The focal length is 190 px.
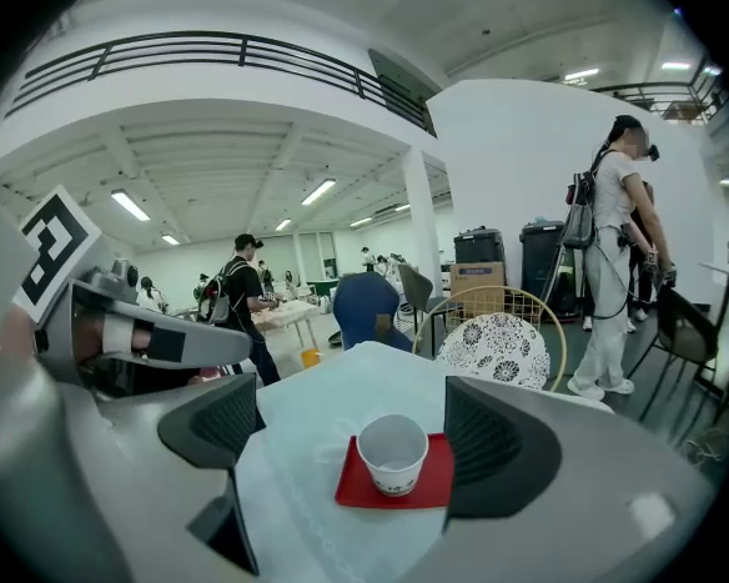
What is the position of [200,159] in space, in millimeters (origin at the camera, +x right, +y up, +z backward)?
(-2010, 1661, -1549)

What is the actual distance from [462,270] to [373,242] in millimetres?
3554

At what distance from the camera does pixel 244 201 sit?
319.7cm

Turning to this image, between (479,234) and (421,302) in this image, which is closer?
(421,302)

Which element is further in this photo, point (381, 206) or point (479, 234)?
point (381, 206)

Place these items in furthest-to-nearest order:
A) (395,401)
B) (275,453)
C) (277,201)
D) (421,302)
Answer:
1. (277,201)
2. (421,302)
3. (395,401)
4. (275,453)

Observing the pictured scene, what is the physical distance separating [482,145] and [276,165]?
2.910m

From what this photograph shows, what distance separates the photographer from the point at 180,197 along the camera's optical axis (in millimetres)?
2140

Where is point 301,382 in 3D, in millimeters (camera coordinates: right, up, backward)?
(-150, -222, -418)

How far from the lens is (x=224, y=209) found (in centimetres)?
320.5

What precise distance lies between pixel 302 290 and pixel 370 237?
7.890ft

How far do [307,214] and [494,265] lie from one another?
14.786 ft

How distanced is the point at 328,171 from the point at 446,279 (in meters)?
2.908

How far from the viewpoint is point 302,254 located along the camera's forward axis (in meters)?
4.963

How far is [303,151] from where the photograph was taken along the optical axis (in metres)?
2.175

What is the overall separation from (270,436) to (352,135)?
2485 millimetres

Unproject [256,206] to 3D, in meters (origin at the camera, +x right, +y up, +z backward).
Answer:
(-2.247, 1.795, -3.398)

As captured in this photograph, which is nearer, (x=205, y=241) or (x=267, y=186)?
(x=267, y=186)

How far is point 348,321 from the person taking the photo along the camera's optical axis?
1126mm

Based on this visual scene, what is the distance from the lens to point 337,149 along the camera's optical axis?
231.1 centimetres

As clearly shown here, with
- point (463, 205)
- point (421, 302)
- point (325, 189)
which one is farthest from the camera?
point (325, 189)

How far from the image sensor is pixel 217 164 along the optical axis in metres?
1.807

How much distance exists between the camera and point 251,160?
2.022 metres
